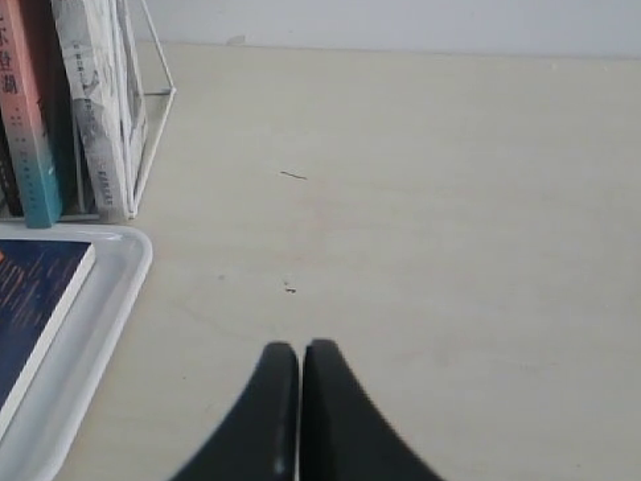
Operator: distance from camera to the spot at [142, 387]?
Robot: 33.4 cm.
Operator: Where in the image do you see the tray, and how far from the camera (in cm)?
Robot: [102, 323], 36.4 cm
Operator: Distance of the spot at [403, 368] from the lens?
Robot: 34.2 cm.
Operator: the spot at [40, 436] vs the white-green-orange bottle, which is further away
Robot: No white-green-orange bottle visible.
